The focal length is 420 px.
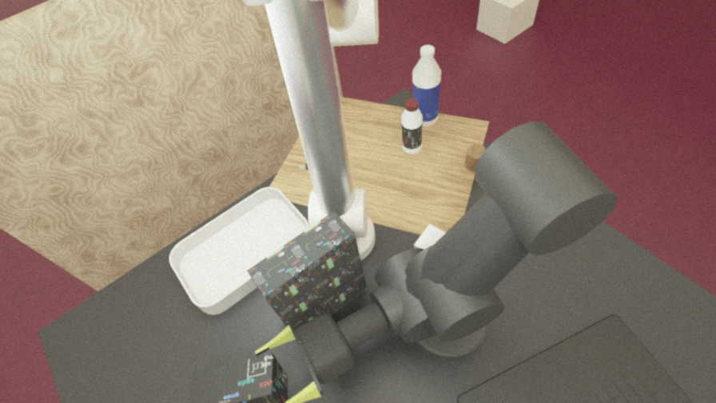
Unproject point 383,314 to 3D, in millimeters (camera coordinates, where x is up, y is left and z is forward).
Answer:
(-184, -42, 684)

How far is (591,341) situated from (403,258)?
35.8 cm

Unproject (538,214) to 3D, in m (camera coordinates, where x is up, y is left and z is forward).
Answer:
(-0.014, -0.193, 0.449)

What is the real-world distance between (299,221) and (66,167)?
2.058 ft

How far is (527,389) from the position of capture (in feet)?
2.27

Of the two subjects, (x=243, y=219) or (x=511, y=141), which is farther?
(x=243, y=219)

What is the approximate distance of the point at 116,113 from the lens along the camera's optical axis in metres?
1.05

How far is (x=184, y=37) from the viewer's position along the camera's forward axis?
1051 mm

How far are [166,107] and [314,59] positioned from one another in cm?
75.5

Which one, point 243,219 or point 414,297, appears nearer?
point 414,297

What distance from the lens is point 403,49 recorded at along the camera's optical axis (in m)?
2.41

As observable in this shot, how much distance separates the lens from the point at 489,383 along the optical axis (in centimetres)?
70.3

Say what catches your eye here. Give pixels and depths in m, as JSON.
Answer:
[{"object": "cylinder", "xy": [473, 156], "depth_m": 0.939}, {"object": "tray", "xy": [234, 249], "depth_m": 0.920}, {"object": "bottle", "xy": [411, 127], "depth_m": 0.953}, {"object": "box", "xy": [312, 273], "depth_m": 0.658}]

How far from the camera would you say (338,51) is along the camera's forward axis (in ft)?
8.09

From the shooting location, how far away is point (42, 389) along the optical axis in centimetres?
151.1

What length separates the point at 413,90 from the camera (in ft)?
3.31

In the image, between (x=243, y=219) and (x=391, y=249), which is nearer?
(x=391, y=249)

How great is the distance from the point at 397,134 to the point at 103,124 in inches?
29.09
